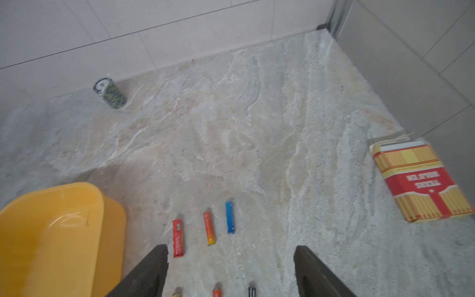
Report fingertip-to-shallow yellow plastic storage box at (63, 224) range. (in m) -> 0.342 m
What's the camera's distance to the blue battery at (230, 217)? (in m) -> 0.248 m
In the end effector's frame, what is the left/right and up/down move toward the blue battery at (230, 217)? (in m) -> 0.001 m left, 0.097 m down
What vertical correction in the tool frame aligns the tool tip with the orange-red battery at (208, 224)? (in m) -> 0.104 m down
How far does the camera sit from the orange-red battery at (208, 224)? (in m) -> 0.246 m
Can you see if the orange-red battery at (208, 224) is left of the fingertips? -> yep
